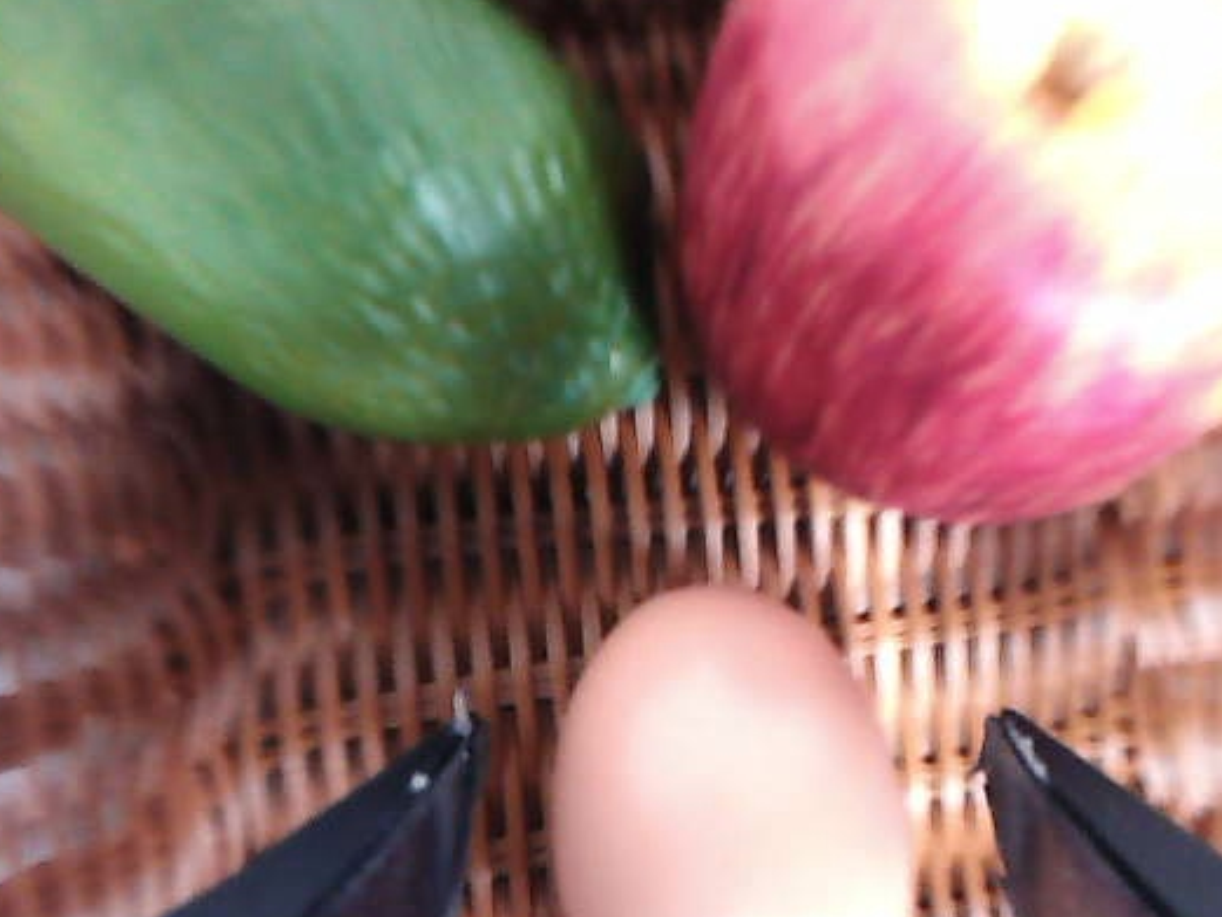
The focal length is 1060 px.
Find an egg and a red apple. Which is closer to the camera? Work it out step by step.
Egg: at (732, 845), depth ≈ 11.5 cm
Red apple: at (1035, 193), depth ≈ 8.7 cm
Compare the depths: 8.7 < 11.5
Answer: red apple
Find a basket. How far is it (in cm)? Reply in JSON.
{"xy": [233, 599], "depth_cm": 14.4}
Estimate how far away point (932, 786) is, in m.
0.160
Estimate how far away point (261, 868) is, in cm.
9.0
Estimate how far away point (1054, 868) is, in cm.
10.3
